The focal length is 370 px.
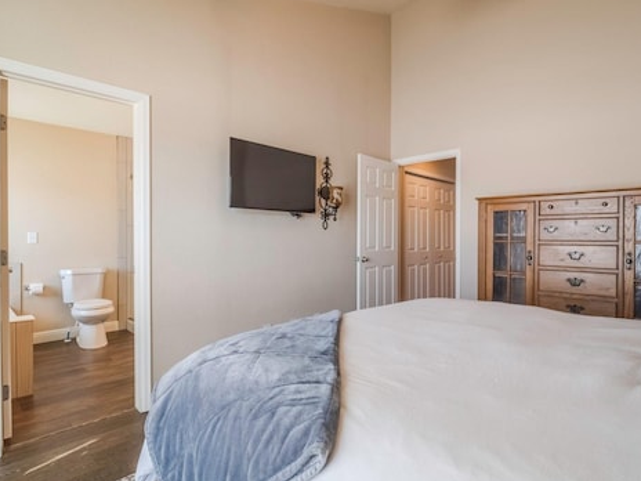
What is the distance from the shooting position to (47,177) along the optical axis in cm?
402

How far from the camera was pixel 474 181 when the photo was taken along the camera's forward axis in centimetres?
349

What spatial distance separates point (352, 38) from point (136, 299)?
3119mm

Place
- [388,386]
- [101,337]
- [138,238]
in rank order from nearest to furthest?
[388,386]
[138,238]
[101,337]

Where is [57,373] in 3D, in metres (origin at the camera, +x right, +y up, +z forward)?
(-2.13, -1.08, 3.06)

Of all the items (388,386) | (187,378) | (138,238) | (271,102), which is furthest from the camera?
(271,102)

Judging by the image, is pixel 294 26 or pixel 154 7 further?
pixel 294 26

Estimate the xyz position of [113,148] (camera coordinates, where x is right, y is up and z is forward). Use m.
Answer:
(-2.45, 1.09, 4.50)

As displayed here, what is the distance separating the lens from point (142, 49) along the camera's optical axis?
7.94 feet

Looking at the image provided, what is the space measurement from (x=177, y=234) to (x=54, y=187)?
2454 mm

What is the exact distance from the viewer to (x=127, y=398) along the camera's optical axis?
2.62m

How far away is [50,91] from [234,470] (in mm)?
3515

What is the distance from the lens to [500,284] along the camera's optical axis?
2947 mm

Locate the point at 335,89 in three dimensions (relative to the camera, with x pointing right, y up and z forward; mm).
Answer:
(140, 1439, 3576)

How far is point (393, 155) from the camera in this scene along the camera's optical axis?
4132 millimetres

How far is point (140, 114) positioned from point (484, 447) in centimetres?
256

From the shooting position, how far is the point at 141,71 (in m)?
2.41

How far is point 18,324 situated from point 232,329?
141 centimetres

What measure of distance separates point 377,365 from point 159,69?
2371 millimetres

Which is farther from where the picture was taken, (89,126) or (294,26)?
(89,126)

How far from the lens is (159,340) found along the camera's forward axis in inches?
98.2

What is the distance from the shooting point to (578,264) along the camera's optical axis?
2575 millimetres

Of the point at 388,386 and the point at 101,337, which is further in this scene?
the point at 101,337
